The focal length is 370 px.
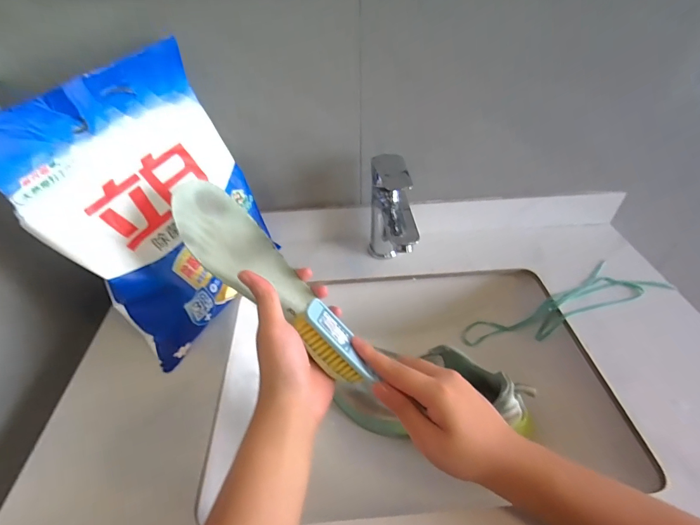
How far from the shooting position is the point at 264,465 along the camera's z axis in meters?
0.285

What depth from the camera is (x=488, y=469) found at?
0.296m

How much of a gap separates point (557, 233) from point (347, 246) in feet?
1.243

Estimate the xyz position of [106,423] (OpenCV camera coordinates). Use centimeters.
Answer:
(-26.2, 17.3, 39.5)

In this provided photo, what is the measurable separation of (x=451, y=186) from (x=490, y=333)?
0.327m

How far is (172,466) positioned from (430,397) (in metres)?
0.274

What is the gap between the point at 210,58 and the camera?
1.575 ft

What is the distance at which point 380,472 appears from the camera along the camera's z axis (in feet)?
1.487

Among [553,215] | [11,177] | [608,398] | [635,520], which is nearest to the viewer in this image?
[635,520]

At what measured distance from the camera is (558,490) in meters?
0.276

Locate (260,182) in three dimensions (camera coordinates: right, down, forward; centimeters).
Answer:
(-13.7, -12.4, 56.5)

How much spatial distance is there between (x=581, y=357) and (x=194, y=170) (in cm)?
52.8

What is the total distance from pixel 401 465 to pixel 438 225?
13.78 inches

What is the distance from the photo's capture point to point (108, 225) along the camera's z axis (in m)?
0.374

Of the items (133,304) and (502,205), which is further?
(502,205)

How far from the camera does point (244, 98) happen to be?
0.507 metres

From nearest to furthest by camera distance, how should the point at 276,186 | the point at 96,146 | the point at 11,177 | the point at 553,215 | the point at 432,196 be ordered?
the point at 11,177
the point at 96,146
the point at 276,186
the point at 553,215
the point at 432,196

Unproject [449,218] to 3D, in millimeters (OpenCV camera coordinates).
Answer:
(162, -72, 595)

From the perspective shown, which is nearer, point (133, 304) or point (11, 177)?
point (11, 177)

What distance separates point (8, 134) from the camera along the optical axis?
0.306 metres

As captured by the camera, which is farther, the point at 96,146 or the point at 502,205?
the point at 502,205

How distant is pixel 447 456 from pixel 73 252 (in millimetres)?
379

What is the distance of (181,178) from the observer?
440 mm
